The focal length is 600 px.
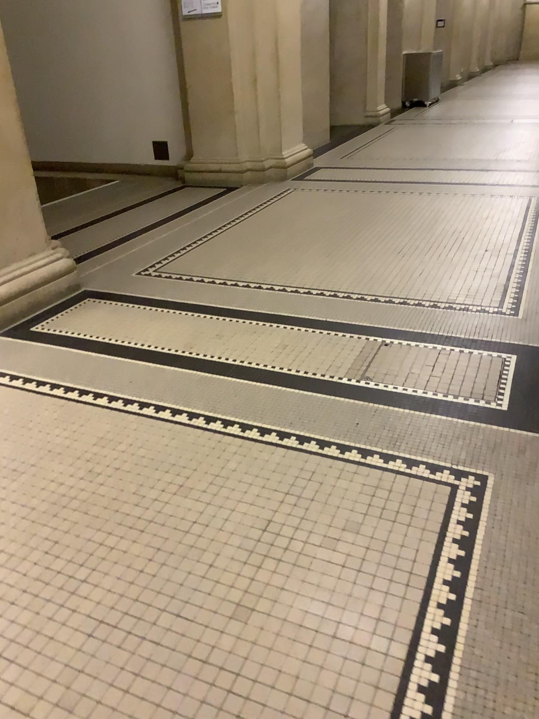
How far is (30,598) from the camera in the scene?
1.61 meters

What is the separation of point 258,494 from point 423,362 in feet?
3.58

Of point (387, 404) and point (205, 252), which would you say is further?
point (205, 252)

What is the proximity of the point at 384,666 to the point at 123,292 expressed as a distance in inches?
109

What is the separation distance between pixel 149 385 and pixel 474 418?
1.36 meters

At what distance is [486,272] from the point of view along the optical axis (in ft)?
12.0

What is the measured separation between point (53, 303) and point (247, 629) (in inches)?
99.9

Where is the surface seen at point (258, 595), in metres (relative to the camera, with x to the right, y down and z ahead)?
(-0.03, 0.64, 1.58)

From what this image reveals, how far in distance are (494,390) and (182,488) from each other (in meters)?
1.30

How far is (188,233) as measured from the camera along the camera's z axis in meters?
4.73

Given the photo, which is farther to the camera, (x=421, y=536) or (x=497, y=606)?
(x=421, y=536)

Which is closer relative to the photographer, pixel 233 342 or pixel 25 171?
pixel 233 342

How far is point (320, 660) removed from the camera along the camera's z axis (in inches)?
55.3

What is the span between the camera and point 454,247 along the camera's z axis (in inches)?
162

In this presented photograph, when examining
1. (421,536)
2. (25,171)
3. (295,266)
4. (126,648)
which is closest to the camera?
(126,648)

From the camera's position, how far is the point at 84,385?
2.65m

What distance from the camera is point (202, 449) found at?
7.14ft

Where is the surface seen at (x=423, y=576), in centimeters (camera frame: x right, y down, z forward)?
(42, 60, 161)

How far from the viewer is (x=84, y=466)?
6.98 ft

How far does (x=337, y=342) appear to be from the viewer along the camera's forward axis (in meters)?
2.89

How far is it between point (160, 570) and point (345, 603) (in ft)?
1.71

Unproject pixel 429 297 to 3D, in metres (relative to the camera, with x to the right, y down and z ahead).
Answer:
(0.91, -0.30, 3.35)

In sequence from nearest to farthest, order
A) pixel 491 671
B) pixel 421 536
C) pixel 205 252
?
1. pixel 491 671
2. pixel 421 536
3. pixel 205 252
